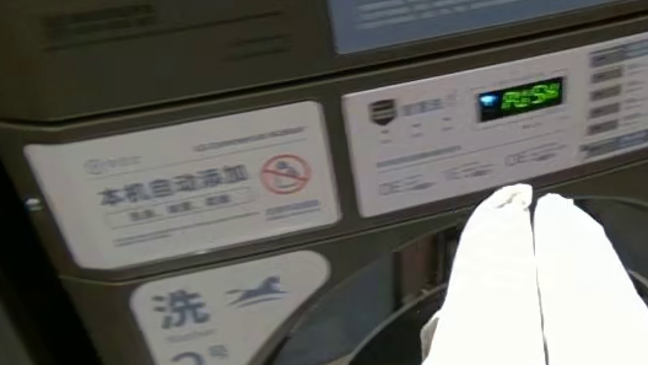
So how far away from us is point (x=374, y=196) in this picture in millimeters? Number only. -> 614
i need the depth for point (x=387, y=278)
I need it in millimeters. Number only. -> 672
How far off is point (x=417, y=144) from point (x=578, y=10) in millimeters? Number only. -> 149
how far between point (x=183, y=138) and point (x=47, y=39)
I need it in millimeters. Number only. -> 99
Could you work out the distance between point (x=374, y=196) and point (x=80, y=160) in millimeters? Number only. -> 204
Estimate the distance between the camera and point (x=578, y=10). I need it in millimeters. Number only. -> 562
How far does the camera sit from point (x=80, y=160) in millimeters? Number only. -> 565
Could you estimate how far point (x=417, y=144) is from the camera in millimeters? Number only. -> 596
